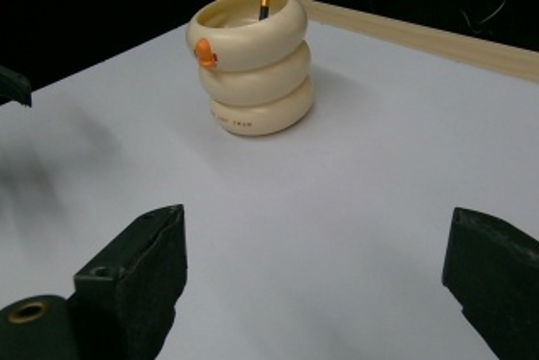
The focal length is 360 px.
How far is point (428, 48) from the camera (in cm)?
44.3
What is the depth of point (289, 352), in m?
0.199
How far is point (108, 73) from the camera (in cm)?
49.4
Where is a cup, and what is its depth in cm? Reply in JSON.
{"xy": [249, 50], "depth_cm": 27.6}
